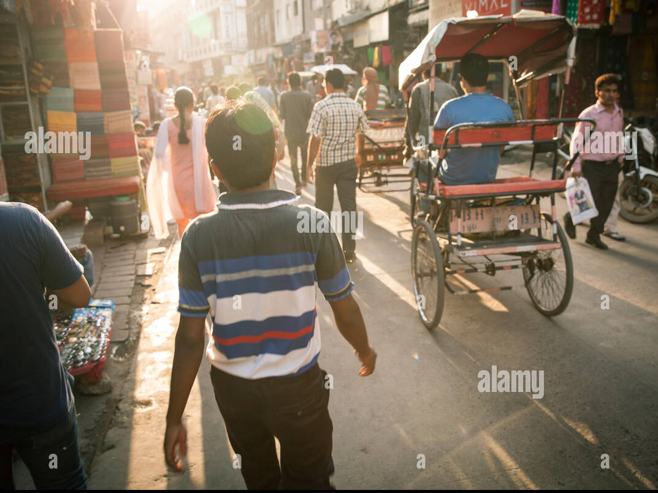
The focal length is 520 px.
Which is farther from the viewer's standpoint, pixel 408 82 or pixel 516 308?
pixel 408 82

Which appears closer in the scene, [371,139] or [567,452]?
[567,452]

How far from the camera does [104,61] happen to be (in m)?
8.34

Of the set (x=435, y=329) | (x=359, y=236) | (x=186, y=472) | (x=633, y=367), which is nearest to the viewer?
(x=186, y=472)

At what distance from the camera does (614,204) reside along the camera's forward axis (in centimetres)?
710

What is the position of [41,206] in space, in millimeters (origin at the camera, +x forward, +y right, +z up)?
(7345, -4067, 571)

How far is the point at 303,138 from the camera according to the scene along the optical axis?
10790 millimetres

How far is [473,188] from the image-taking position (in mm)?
4366

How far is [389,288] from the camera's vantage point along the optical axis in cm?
567

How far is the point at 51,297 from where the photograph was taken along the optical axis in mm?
2906

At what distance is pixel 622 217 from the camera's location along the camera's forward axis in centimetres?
800

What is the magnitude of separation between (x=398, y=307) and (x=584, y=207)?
199 centimetres

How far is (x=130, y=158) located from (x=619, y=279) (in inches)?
282

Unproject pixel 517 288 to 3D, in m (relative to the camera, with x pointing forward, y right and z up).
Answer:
(5.58, 2.04, -0.45)

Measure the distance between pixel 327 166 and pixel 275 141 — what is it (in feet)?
14.4

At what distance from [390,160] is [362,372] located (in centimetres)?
724

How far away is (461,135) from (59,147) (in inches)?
263

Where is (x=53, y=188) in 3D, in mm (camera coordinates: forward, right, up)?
(7661, -4068, 849)

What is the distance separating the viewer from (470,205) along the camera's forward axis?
4814mm

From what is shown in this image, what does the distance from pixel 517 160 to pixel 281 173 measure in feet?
19.3

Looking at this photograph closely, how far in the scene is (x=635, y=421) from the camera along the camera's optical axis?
10.8 ft

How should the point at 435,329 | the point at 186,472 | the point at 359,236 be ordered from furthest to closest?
the point at 359,236, the point at 435,329, the point at 186,472

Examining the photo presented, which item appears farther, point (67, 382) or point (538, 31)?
point (538, 31)
